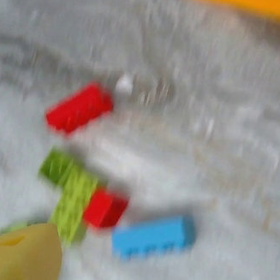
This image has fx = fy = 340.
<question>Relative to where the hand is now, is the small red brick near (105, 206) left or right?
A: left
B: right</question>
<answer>A</answer>
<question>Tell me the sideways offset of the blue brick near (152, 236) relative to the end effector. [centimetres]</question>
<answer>Left: 1.3 centimeters</answer>
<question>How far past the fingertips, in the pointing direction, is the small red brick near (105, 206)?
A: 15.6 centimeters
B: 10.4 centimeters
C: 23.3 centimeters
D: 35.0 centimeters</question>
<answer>A</answer>
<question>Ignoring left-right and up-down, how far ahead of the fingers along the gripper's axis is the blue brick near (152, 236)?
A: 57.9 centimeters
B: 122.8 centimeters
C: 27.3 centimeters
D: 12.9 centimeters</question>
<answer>D</answer>
